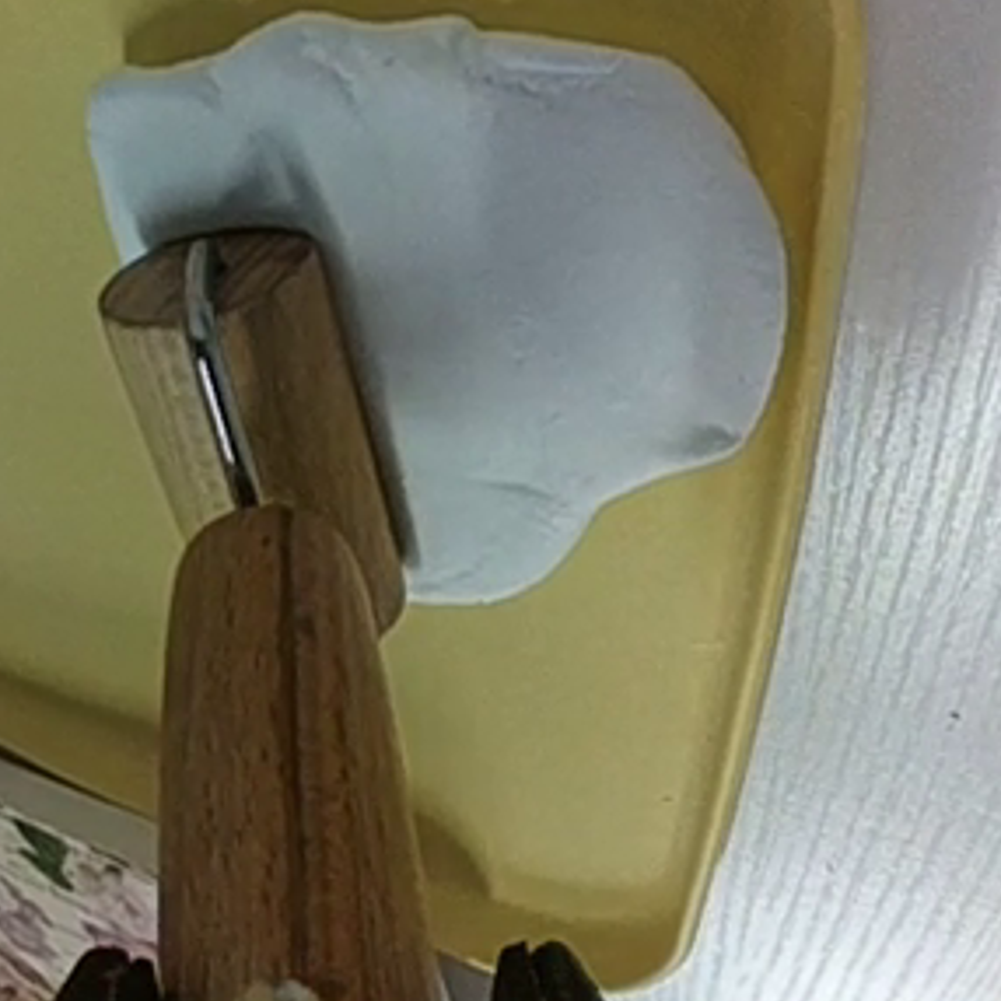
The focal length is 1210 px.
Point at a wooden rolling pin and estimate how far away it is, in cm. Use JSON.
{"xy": [288, 845], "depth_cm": 9.6}
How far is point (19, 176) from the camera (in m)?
0.20
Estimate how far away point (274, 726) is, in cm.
10.8
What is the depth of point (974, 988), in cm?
18.1
